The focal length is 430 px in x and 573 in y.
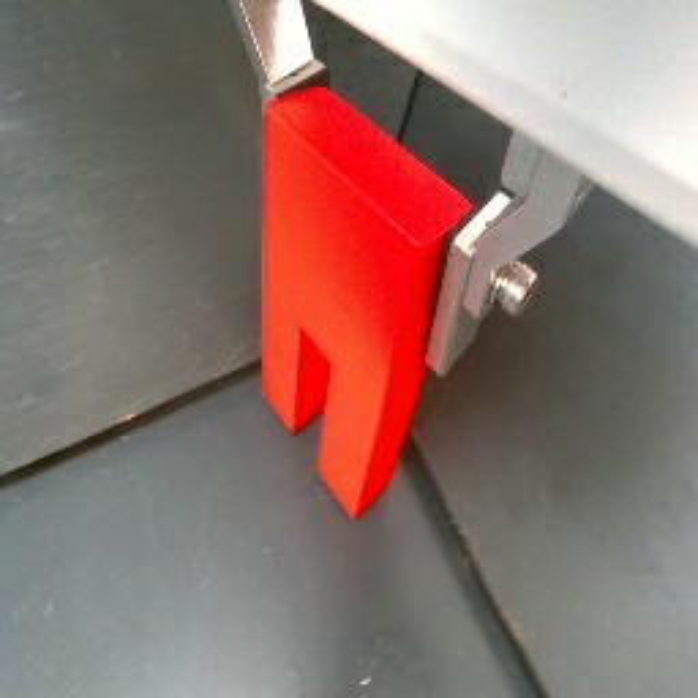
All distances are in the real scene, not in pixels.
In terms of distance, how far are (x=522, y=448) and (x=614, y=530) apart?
3.4cm

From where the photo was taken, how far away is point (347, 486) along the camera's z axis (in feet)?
0.553

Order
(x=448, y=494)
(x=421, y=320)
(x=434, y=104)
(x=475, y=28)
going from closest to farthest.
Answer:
(x=475, y=28)
(x=421, y=320)
(x=448, y=494)
(x=434, y=104)

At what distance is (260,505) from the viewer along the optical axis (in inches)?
6.85

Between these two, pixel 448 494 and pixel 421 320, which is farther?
pixel 448 494

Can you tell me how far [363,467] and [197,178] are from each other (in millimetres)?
114

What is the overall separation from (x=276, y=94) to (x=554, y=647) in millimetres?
162

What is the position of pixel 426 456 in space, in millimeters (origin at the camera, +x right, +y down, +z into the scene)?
(36, 33, 177)

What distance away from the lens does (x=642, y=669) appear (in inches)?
4.97

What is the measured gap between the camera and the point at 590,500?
5.54 inches

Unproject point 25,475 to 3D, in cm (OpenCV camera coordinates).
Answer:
(-12.8, 3.8, 17.2)

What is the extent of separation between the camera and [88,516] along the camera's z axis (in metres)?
0.166

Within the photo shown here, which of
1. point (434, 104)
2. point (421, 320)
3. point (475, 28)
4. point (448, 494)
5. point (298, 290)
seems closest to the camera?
point (475, 28)

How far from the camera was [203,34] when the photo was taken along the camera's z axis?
17.6cm

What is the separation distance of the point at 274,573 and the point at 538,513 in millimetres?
98

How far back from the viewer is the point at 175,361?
184 millimetres

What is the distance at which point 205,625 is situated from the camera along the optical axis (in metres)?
0.152

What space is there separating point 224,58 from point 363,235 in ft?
0.359

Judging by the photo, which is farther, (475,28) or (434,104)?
(434,104)

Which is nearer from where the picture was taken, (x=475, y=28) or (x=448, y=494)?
(x=475, y=28)

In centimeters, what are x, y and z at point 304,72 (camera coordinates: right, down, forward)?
(-1.2, -6.9, 14.0)

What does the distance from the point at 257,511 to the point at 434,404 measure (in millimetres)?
80

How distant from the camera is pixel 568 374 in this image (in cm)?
15.1
